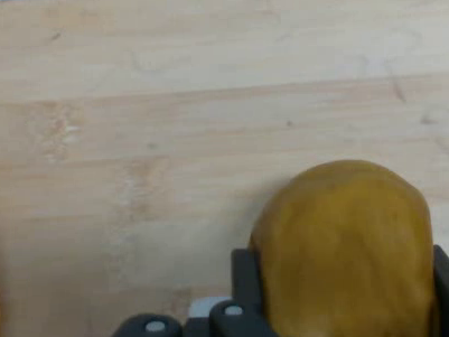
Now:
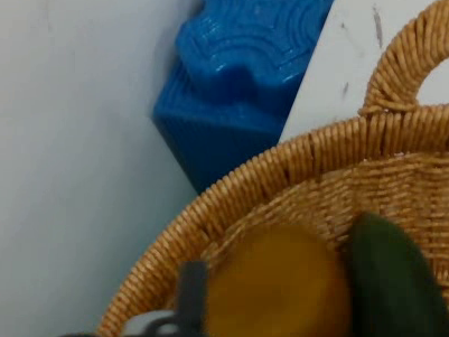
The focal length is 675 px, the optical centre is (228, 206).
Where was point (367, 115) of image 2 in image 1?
out of view
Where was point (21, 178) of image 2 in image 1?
out of view
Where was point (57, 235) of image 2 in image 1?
out of view
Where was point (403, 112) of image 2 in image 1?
out of view
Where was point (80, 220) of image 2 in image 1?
out of view
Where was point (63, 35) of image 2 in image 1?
out of view
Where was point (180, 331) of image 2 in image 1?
on the gripper
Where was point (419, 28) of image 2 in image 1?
out of view
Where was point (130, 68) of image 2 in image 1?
out of view
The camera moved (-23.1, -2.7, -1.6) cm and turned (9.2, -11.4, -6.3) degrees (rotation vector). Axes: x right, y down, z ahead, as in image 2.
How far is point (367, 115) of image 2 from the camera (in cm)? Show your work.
Same point in image 1: out of view, so can't triangulate
Depth by eye ≈ 27.1 cm
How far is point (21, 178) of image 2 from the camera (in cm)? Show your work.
Same point in image 1: out of view, so can't triangulate
Depth by eye ≈ 44.7 cm
